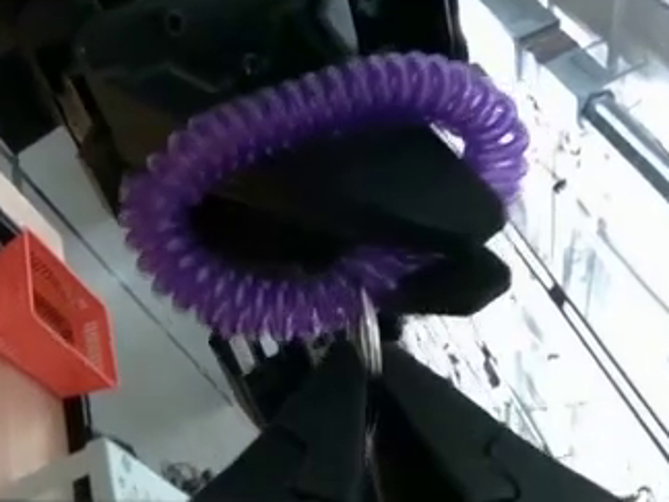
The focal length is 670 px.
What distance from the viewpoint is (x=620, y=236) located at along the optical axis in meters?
3.956

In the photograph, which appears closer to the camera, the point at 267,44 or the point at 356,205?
the point at 356,205

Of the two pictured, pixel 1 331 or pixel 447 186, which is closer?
pixel 447 186

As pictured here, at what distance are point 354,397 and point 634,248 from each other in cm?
417.3

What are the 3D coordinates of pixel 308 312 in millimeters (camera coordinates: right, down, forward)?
(-5, 11, 116)

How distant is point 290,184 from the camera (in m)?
0.112

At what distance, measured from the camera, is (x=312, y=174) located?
110mm

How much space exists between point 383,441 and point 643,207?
13.296ft

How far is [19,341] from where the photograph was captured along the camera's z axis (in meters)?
0.566

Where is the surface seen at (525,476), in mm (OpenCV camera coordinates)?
(18, 21, 64)

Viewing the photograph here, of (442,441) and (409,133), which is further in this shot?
(409,133)

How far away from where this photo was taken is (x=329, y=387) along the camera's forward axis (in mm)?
86

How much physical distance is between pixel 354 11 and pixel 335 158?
0.321 ft

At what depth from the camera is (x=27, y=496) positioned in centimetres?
36.2

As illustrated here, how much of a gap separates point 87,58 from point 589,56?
4.190 metres

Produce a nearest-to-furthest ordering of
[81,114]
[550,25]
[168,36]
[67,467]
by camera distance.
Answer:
1. [168,36]
2. [81,114]
3. [67,467]
4. [550,25]

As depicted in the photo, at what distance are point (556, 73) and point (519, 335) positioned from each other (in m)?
1.720

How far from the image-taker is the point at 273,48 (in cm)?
13.9

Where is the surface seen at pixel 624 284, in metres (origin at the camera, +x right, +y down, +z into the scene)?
(1.672, 0.192, 3.965)

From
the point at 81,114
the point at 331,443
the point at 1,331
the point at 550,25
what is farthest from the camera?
the point at 550,25

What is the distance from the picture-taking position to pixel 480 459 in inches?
2.65

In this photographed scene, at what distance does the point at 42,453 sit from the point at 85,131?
48.2cm

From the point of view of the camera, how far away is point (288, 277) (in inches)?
4.65
